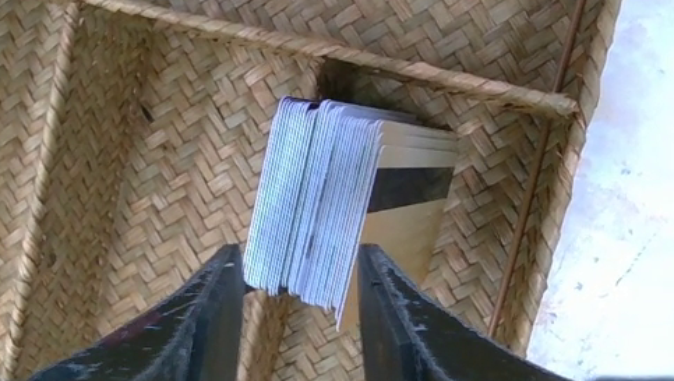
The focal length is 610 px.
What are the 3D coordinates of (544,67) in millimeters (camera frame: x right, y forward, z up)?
(79, 230, 47)

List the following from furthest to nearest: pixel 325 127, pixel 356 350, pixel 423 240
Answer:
pixel 356 350
pixel 423 240
pixel 325 127

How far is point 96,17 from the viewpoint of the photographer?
0.211 m

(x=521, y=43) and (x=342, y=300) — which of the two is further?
(x=521, y=43)

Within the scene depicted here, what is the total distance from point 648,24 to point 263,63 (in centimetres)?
14.8

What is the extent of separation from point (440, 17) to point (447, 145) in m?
0.052

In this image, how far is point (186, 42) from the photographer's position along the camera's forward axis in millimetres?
253

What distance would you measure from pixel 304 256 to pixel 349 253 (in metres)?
0.012

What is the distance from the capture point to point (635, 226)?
0.233 meters

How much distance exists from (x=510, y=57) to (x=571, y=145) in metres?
0.068

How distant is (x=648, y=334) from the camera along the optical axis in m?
0.236

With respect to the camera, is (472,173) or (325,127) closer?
(325,127)

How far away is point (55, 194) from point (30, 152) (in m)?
0.069

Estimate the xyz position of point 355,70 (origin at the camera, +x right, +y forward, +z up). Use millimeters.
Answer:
(7, 237, 47)

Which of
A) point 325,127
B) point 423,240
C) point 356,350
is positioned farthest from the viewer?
point 356,350

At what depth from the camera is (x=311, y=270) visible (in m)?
0.166

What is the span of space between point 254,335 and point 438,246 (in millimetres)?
80

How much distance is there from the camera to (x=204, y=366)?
0.089 meters

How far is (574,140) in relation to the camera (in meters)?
0.176

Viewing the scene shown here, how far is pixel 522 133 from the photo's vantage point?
0.235 m

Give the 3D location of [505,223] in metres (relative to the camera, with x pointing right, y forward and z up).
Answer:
(0.066, 0.239, -0.013)

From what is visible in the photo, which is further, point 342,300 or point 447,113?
point 447,113

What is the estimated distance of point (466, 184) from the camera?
0.240m
